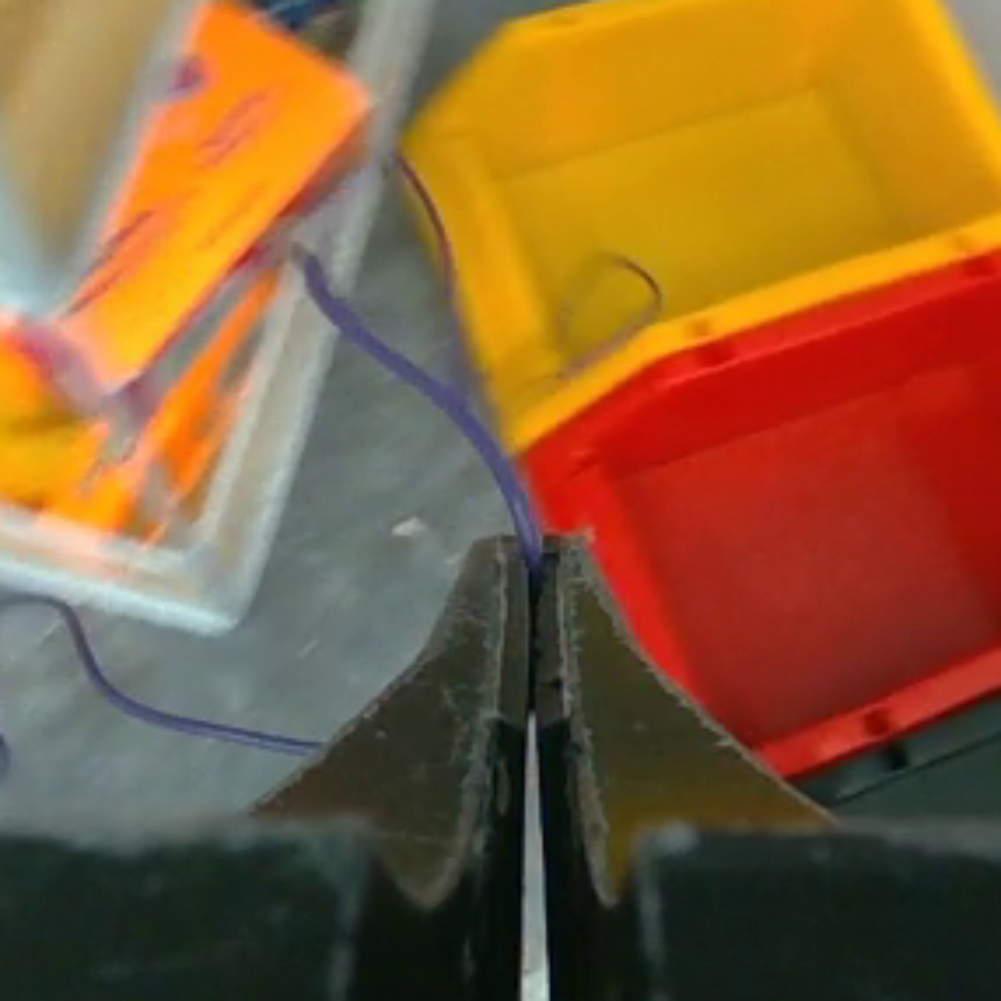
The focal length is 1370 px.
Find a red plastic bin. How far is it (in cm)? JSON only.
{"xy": [862, 512], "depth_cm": 46.4}
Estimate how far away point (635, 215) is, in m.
0.496
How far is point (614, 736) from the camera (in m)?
0.092
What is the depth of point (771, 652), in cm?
44.4
